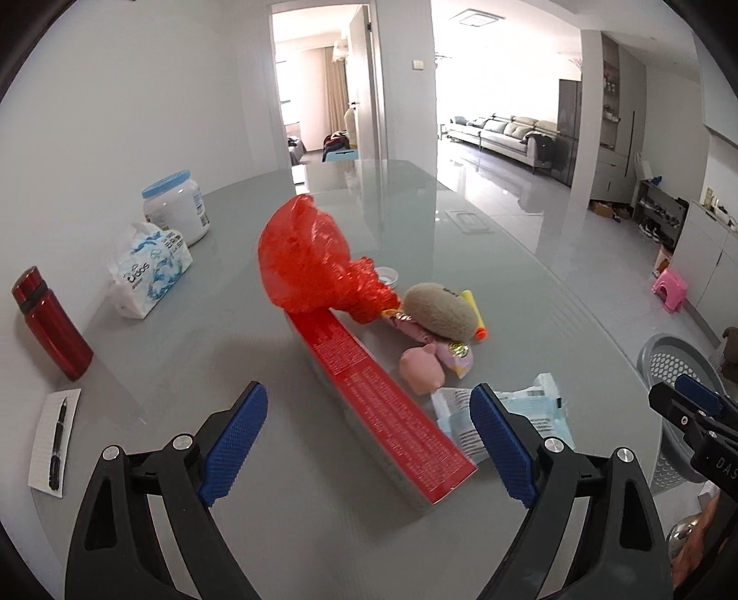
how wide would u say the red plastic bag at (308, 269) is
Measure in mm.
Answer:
Probably around 72 mm.
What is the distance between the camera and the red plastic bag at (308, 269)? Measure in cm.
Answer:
19.1 cm from the camera.
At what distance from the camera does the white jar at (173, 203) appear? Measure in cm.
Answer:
Roughly 44.3 cm.
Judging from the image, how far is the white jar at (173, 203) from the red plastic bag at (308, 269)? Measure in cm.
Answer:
Around 47.4 cm.
